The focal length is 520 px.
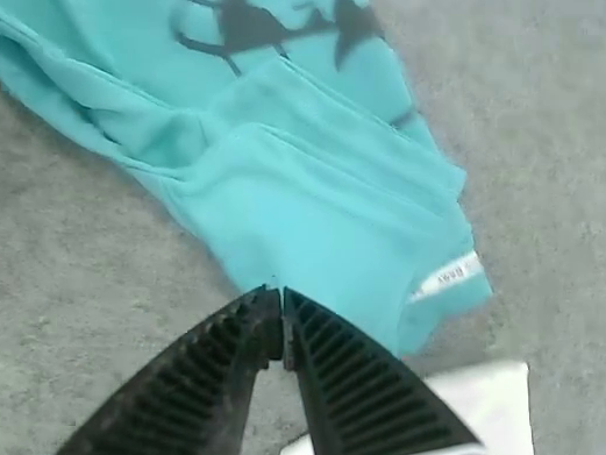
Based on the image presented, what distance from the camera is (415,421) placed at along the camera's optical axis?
0.289 ft

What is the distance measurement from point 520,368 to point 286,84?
195mm

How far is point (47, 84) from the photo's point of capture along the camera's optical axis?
0.213 m

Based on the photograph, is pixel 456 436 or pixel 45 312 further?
pixel 45 312

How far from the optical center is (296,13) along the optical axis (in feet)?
0.756

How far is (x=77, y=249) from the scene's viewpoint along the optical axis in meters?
0.229

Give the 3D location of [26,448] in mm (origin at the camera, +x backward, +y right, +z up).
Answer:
(-241, -125, -100)

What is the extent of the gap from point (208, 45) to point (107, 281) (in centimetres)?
11.1

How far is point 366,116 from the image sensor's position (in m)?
0.242

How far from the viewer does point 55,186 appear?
222 millimetres

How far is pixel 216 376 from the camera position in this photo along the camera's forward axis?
103 millimetres

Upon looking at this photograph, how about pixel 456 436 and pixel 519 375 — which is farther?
pixel 519 375

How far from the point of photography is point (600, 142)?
270 mm

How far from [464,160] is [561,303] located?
0.103m

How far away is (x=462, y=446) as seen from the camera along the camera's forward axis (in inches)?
3.22

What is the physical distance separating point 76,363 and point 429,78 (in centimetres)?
20.7

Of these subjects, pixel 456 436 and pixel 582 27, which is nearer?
pixel 456 436

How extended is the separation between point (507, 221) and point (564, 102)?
0.065 meters

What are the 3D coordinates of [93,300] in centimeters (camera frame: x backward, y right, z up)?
(-23.5, -9.2, -3.2)

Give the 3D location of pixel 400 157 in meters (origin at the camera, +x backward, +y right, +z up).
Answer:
(-0.247, 0.046, 0.033)

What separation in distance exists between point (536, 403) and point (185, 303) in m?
0.206
